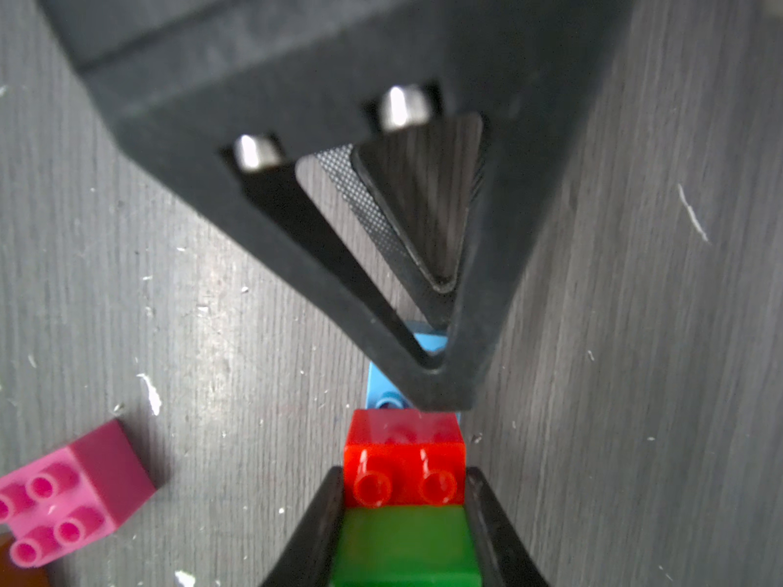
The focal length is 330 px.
Q: Does the pink brick near (67, 499) lie closer than 6cm to the tips of the claw?
A: no
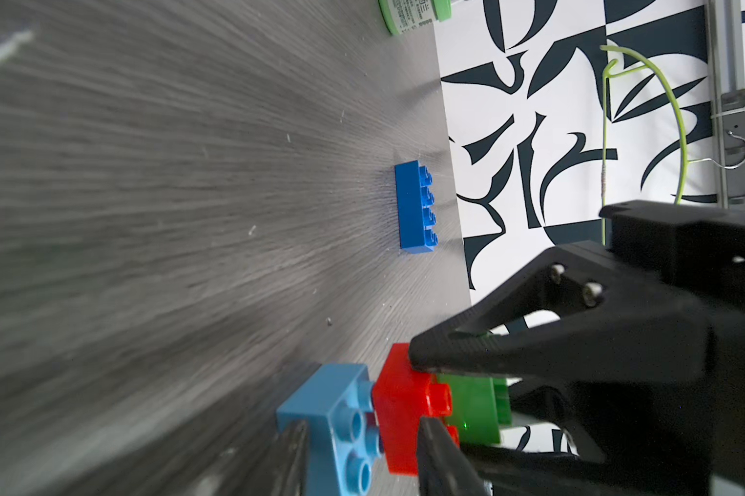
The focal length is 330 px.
Q: Does the green brick near (473, 412) lie closer than 8cm to the tips of the claw?
A: yes
